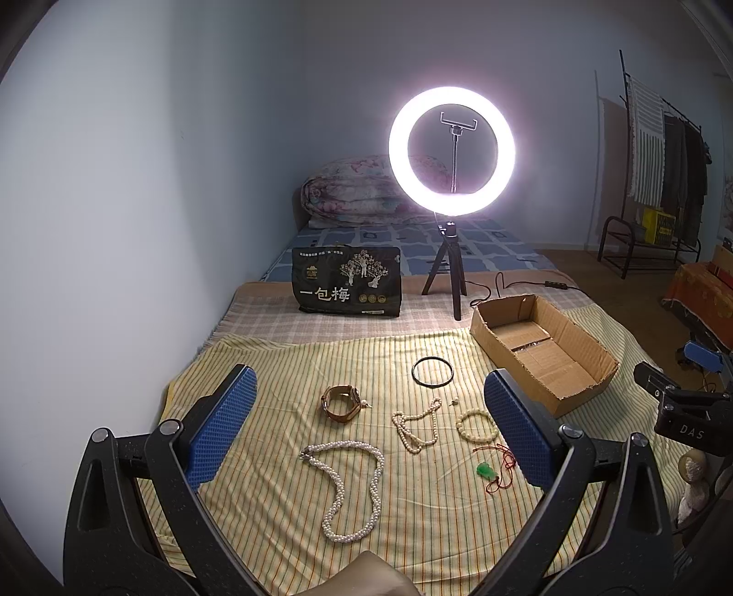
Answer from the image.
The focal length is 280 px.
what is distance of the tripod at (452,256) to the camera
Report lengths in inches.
Around 22.7 in.

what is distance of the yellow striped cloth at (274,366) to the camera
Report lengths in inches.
Around 18.3 in.

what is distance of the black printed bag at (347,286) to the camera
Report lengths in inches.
Around 23.4 in.

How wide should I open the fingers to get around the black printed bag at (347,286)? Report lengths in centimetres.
Around 14.6 cm.

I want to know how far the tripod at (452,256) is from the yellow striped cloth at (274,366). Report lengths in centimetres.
Around 41.5 cm.

